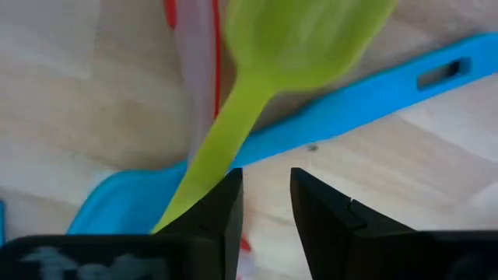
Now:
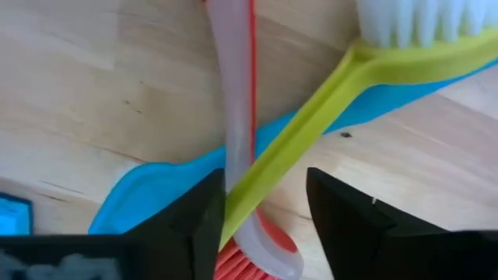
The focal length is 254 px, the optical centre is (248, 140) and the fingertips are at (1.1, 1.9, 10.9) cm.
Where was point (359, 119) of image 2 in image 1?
[324, 135]
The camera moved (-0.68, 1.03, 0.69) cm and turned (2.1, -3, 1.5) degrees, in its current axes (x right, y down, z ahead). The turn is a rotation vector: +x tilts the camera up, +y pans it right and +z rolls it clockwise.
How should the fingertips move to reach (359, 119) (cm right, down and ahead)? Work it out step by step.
Match in image 1: (324, 135)
Lens distortion: small
Without the rotation = (324, 135) rotated by (-2.1, 3, -1.5) degrees = (339, 142)
Shift in y = 142 - 119 = 23 px
Pixels from centre = 142 - 140 = 2 px
Depth = (focal length · move down - pixels from centre · move ahead) / shift = (254 · 1.03 - 2 · 0.69) / 23 = (261.62 - 1.38) / 23 = 260.24 / 23 = 11.3 cm
Right of the camera = (x - centre x) · depth / focal length = (359 - 248) · 11.3 / 254 = 4.9 cm
Down from the camera = (y - centre y) · depth / focal length = (119 - 140) · 11.3 / 254 = -0.9 cm
From the fingertips = (right, down, depth) - fingertips = (4.9, -0.9, 11.3) - (1.1, 1.9, 10.9) = (3.8, -2.8, 0.4) cm
If I closed now, would that point be between the fingertips? no
